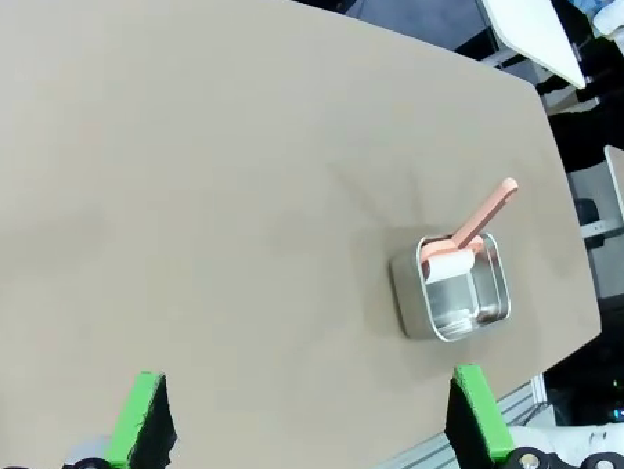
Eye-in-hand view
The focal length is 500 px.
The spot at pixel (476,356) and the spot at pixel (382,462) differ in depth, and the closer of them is the spot at pixel (382,462).
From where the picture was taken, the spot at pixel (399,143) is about 69 centimetres away.
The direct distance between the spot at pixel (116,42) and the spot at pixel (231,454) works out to 42 centimetres.
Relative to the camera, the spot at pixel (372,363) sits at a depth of 56 centimetres.
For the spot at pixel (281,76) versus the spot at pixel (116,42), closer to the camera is the spot at pixel (116,42).
